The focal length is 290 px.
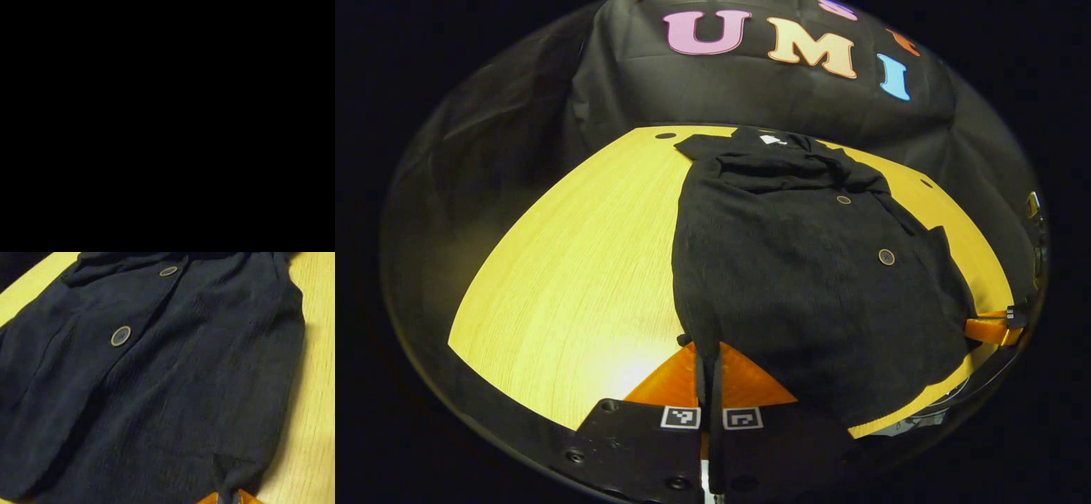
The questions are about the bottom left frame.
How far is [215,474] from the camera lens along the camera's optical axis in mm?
150

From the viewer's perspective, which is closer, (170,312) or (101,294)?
(170,312)

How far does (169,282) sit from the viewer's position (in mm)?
295

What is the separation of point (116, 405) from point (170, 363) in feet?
0.18

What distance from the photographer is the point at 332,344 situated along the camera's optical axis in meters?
0.20

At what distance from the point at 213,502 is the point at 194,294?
0.21 m

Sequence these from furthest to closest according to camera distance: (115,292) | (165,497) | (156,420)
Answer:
1. (115,292)
2. (156,420)
3. (165,497)

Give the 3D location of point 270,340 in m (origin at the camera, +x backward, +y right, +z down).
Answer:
(-0.207, 0.077, -0.034)

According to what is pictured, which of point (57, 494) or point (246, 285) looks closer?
point (57, 494)

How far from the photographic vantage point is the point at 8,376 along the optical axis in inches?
10.57

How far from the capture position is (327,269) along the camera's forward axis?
0.28m

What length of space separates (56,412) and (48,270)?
0.46 metres

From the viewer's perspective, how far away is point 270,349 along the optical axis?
7.94 inches

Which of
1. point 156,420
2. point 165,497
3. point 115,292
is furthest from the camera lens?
point 115,292

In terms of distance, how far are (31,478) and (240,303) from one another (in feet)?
0.79

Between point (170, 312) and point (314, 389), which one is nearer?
point (314, 389)

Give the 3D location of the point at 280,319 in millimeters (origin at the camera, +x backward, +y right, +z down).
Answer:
(-216, 89, -56)

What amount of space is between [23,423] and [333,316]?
0.968ft

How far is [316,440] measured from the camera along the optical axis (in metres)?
0.15

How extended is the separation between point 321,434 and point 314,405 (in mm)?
25

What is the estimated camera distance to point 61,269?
50.3 centimetres

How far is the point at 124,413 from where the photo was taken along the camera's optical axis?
200 millimetres

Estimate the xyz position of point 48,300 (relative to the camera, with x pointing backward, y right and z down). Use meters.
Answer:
(-0.336, -0.156, -0.114)
